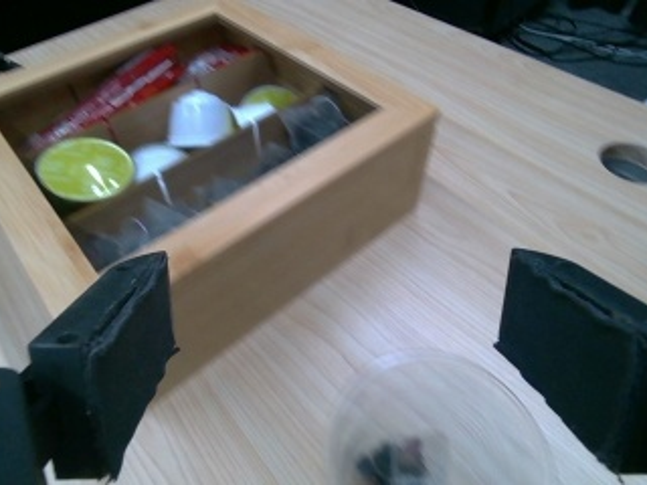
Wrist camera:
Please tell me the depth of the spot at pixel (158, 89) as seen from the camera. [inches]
12.0 inches.

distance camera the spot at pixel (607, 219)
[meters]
0.326 meters.

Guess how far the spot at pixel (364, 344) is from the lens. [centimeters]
26.2 centimeters.

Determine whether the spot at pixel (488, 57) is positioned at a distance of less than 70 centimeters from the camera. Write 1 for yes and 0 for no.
1

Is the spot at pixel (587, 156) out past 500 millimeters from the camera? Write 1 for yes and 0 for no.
0

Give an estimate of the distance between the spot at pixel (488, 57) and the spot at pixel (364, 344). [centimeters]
35.2 centimeters.

